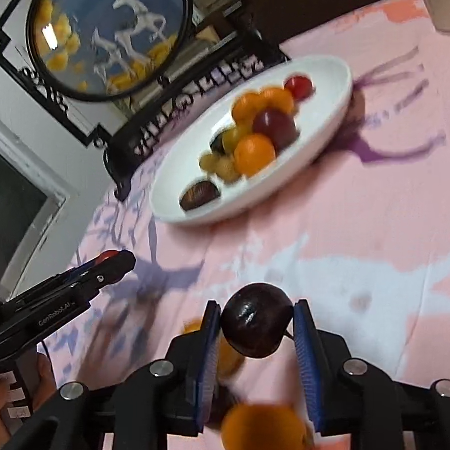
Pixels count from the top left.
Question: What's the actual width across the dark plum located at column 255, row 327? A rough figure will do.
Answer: 3 centimetres

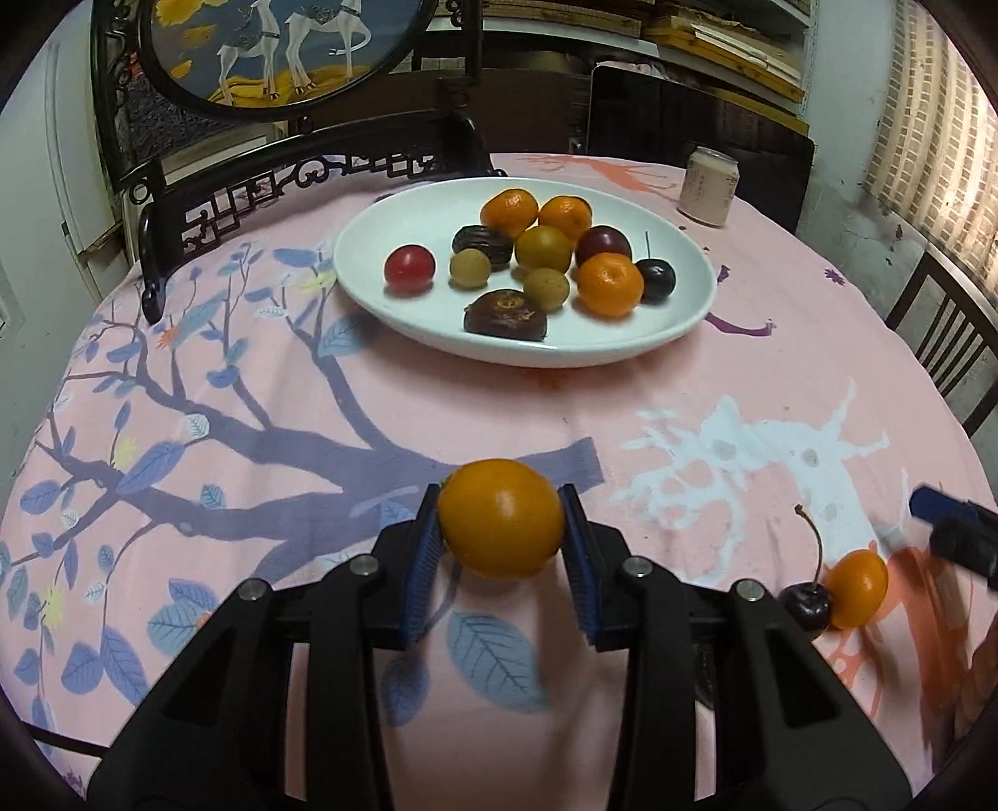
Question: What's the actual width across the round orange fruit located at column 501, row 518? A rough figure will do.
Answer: 3 centimetres

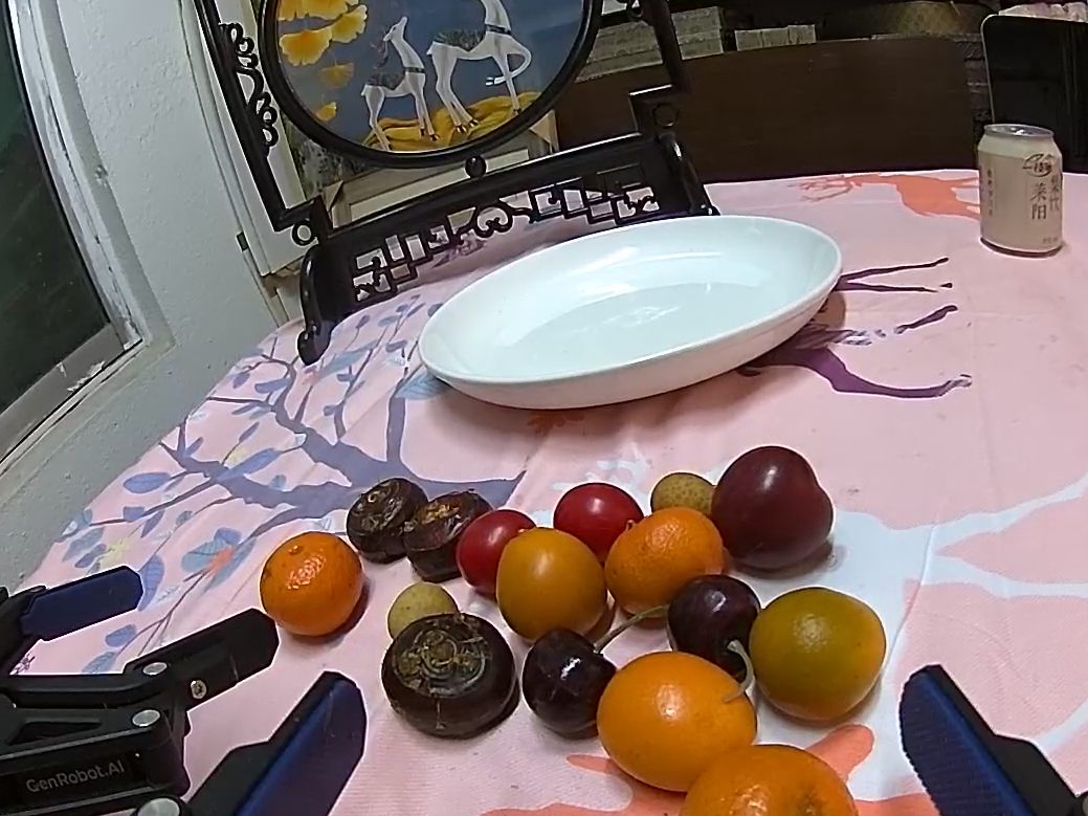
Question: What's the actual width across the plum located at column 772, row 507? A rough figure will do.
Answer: 4 centimetres

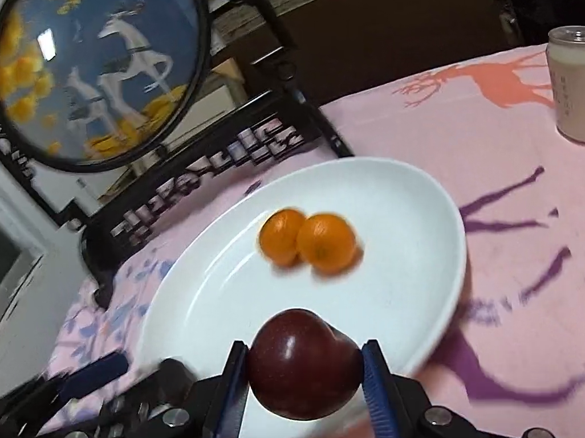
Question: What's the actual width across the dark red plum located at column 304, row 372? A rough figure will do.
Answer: 4 centimetres

